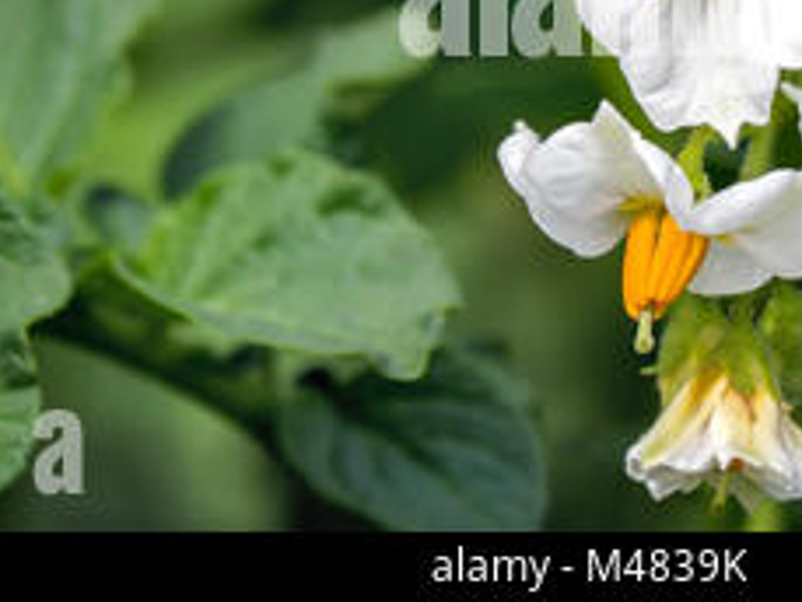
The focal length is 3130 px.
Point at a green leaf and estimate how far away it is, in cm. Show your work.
Location: (299, 264)
Edge pixels: (145, 236), (457, 299)
Size in pixels = sqrt((457 - 145)^2 + (299 - 236)^2) = 318 px
Actual size: about 2.1 cm
Depth = focal length * actual size / size in pixels = 3130 * 2.1 / 318 = 20.7 cm
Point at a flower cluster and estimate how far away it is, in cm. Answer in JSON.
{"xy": [726, 61], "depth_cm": 19.4}
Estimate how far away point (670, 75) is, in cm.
19.5
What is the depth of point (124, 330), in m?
0.221
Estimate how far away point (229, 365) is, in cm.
22.4
